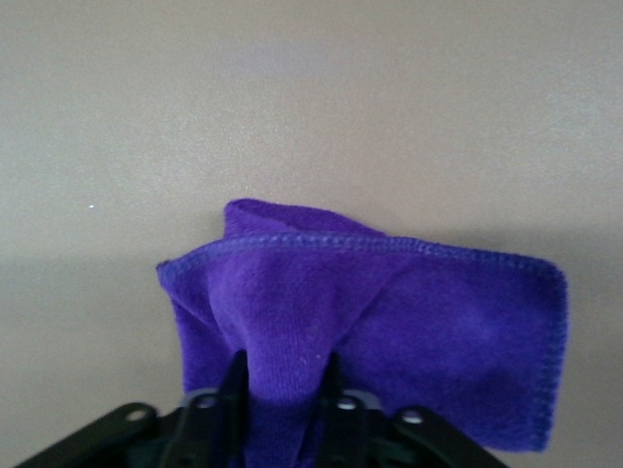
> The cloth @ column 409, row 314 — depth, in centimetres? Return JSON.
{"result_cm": 14.5}
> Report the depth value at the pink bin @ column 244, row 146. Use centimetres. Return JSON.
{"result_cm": null}
